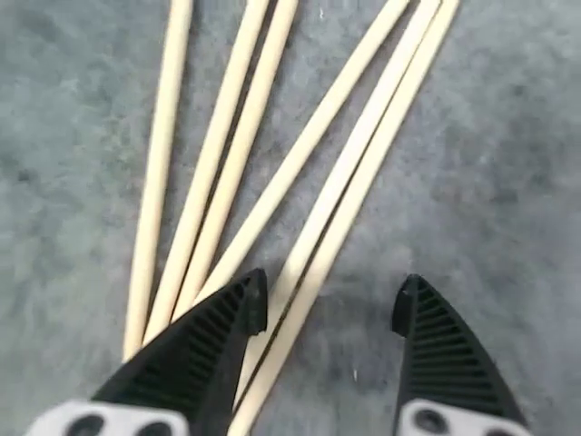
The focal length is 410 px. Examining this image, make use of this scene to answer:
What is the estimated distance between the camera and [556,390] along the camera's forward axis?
0.137m

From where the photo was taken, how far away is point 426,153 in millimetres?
132

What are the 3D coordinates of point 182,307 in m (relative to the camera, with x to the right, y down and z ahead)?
(-0.035, 0.026, 0.121)

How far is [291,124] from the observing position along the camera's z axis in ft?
0.418

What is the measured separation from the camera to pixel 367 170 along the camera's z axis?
0.418 ft

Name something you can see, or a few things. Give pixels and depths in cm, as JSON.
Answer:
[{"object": "chopsticks", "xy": [350, 186], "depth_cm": 12.7}]

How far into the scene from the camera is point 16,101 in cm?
11.9

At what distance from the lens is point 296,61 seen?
0.127 meters

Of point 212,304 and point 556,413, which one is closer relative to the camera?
point 212,304

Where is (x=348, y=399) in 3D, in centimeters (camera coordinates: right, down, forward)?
(1.5, 5.7, 13.0)

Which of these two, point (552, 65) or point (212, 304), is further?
point (552, 65)

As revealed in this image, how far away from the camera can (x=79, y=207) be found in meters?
0.121

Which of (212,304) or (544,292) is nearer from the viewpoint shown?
(212,304)

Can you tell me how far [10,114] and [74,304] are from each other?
0.058 meters

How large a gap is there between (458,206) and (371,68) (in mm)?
52

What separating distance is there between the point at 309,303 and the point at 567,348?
8.9cm

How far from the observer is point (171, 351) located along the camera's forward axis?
3.57 inches

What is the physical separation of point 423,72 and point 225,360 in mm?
102
